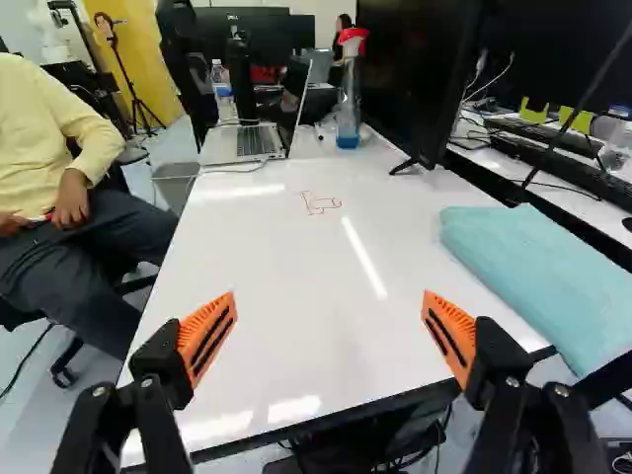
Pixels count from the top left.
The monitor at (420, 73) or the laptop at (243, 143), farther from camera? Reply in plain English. That's the laptop.
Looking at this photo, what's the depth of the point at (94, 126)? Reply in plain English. The depth is 30.3 in.
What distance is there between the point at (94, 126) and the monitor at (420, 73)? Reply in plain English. Just about 39.9 in.
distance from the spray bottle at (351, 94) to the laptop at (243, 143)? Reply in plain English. Around 13.0 in.
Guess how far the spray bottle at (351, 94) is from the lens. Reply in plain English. The depth is 24.6 in.
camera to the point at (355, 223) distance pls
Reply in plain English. Its depth is about 15.8 in.
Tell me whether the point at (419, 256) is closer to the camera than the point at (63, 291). yes
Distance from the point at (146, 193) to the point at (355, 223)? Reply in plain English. roughly 95.9 in
